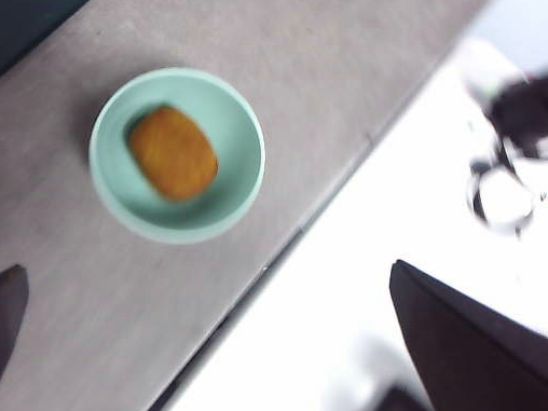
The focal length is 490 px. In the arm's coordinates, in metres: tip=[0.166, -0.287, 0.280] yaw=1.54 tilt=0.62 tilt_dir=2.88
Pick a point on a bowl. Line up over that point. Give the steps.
Bowl: at (214, 104)
Spot straight below the gripper: (157, 279)
Gap right in the picture ~ 0.037 m
Gap up in the picture ~ 0.126 m
Picture right, in the arm's axes = (cos(yaw), sin(yaw)) = (cos(1.54), sin(1.54)) = (0.031, 1.000)
Picture up, in the arm's axes = (-sin(yaw), cos(yaw)) = (-1.000, 0.031)
Move = gap right * picture right + gap up * picture up = 0.037 * (0.031, 1.000) + 0.126 * (-1.000, 0.031) = (-0.125, 0.041) m
Target = tip + move = (0.166, -0.287) + (-0.125, 0.041) = (0.041, -0.246) m
Distance to move = sqrt((-0.125)**2 + 0.041**2) = 0.132 m
Lined up to begin with (within 0.02 m)? 0.132 >= 0.02, so no
